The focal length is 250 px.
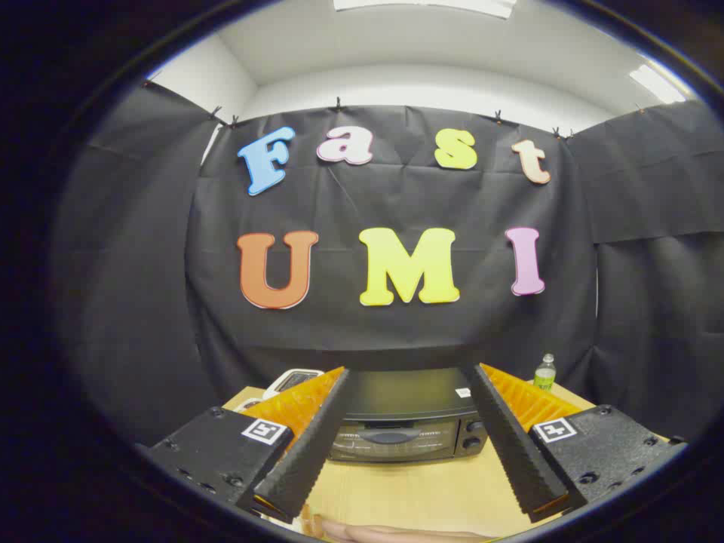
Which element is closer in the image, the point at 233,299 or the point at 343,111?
the point at 233,299

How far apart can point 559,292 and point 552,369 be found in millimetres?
487

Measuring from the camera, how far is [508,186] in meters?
0.84

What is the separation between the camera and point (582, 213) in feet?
2.53

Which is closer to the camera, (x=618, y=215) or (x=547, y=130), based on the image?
(x=618, y=215)

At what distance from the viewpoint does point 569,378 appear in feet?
2.20

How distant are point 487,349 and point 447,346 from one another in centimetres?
15.5

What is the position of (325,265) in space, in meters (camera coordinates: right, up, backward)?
(-0.123, 0.022, -0.821)

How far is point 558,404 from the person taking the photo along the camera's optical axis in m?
0.07

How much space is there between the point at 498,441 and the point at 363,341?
707 millimetres

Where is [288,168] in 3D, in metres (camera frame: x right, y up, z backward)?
(-0.319, 0.474, -0.898)

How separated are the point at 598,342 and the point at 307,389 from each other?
3.860 ft

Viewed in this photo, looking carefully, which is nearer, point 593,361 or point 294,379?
point 294,379

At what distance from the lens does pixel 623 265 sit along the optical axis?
0.57 m

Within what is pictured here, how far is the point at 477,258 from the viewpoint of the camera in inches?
31.68

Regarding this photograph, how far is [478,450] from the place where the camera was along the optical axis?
306 millimetres

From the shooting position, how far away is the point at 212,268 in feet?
2.67
